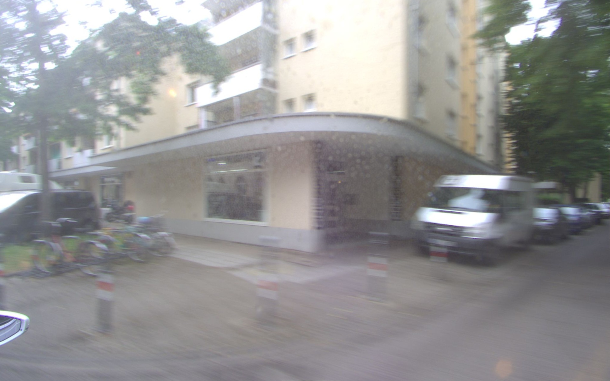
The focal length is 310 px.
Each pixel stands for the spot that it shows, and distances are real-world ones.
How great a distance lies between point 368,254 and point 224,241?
16.5 feet

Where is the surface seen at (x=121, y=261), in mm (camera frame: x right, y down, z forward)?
(-4317, 1462, 7308)

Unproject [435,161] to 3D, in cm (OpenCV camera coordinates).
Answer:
(538, -137, 1293)

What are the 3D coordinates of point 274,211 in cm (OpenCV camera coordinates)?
(-91, 45, 938)

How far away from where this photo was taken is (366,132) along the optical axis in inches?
287

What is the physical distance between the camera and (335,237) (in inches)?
441

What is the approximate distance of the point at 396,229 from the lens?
11575 millimetres

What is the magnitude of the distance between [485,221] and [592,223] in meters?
18.0

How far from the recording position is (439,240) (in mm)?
7726

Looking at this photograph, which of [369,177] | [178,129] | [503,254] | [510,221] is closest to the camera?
[510,221]

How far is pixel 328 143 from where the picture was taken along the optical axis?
8.77 metres

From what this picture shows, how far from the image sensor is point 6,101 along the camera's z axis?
7211 mm

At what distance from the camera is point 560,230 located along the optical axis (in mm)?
12381

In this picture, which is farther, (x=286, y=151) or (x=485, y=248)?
(x=286, y=151)

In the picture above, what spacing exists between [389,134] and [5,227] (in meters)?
11.4

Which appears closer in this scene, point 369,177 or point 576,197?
point 369,177

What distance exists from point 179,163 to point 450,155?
415 inches

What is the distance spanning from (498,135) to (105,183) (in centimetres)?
3329

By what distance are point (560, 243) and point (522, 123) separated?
17251mm

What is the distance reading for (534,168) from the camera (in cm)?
2609

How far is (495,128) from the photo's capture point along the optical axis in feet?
90.7

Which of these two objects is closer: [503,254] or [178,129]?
[503,254]

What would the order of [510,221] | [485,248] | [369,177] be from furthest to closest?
[369,177], [510,221], [485,248]
